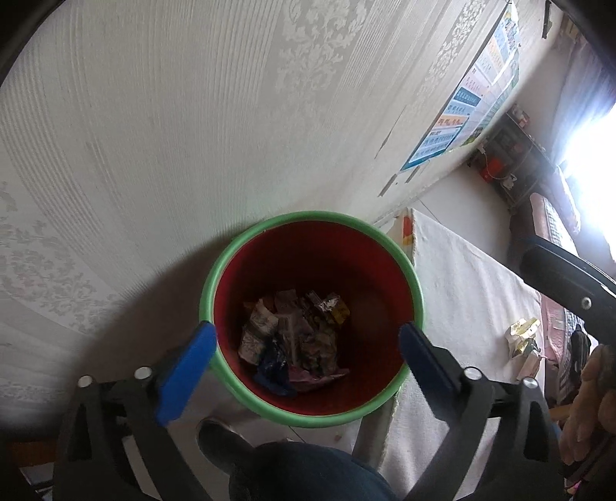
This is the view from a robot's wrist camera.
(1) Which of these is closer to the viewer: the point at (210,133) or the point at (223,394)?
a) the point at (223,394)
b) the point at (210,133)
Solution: b
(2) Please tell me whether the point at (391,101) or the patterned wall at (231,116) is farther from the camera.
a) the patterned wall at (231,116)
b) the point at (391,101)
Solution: b
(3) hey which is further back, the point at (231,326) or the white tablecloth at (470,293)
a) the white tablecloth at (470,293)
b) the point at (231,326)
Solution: a
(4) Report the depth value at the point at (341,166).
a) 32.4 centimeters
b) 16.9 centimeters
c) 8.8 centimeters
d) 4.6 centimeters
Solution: a
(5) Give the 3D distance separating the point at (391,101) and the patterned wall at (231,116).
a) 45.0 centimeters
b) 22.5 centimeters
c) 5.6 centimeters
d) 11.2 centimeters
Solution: b
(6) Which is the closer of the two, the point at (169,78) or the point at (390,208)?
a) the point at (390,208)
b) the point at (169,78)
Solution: b
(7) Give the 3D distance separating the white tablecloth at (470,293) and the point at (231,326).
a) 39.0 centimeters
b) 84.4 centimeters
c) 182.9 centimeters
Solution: a
